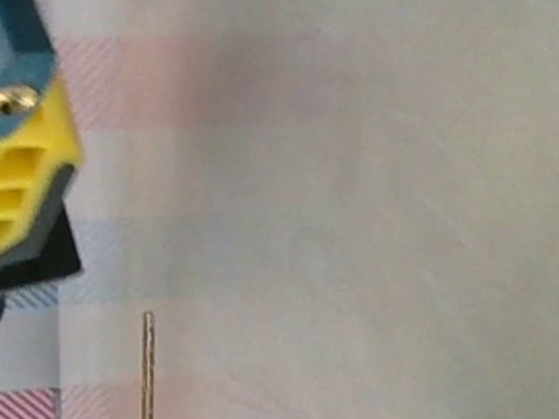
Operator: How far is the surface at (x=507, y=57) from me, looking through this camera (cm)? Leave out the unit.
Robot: 10.5
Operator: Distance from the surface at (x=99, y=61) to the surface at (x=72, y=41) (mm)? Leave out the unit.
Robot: 113
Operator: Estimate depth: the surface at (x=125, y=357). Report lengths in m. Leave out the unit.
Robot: 0.364
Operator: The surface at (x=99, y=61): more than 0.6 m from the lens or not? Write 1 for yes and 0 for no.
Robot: 0
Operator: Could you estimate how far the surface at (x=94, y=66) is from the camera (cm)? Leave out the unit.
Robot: 41.6
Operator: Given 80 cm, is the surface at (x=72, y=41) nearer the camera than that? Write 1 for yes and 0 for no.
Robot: 1
